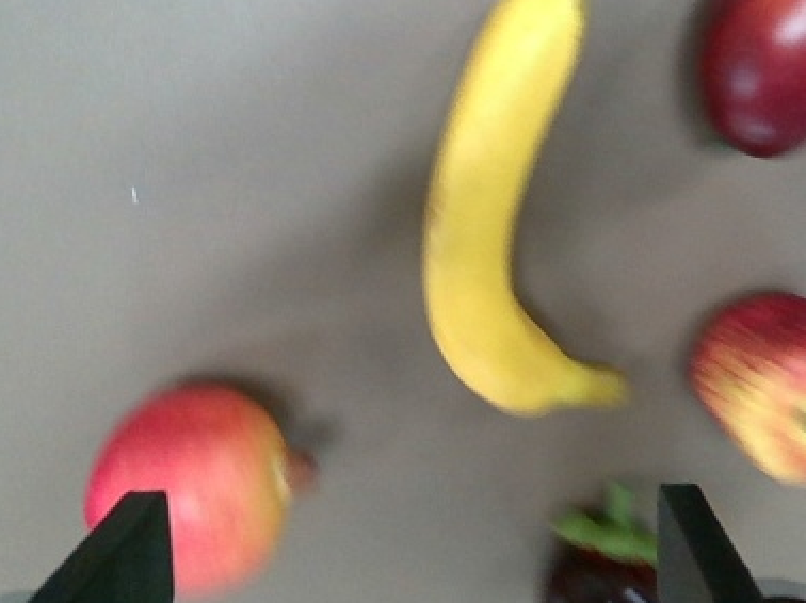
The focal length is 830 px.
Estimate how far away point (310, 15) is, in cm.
31.4
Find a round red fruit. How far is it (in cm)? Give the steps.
Location: (190, 484)
Edge pixels: (123, 420), (278, 538)
Size in pixels = √((278 − 123)² + (538 − 420)²) = 195 px
Physical size ≈ 7.5 cm
Distance = focal length × physical size / size in pixels = 830 × 7.5 / 195 = 31.9 cm
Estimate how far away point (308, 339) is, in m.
0.356
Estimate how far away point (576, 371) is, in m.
0.353
